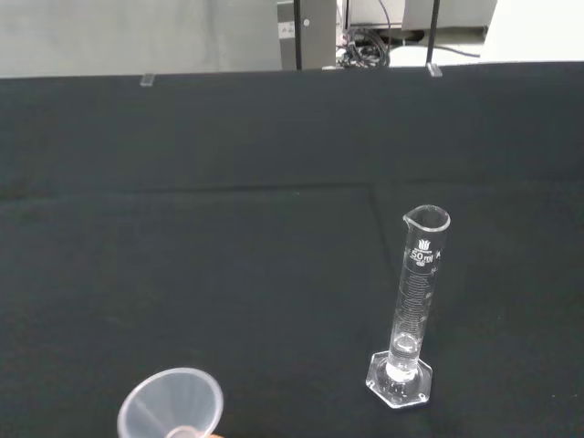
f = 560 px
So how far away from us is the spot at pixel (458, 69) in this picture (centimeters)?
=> 97 cm.
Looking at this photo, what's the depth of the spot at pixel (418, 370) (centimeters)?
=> 51 cm.
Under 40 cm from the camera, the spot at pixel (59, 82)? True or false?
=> False.
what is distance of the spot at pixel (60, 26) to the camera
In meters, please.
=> 1.88 m.
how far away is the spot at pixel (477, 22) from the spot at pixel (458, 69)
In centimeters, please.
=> 147 cm.
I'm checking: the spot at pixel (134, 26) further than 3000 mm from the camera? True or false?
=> False.
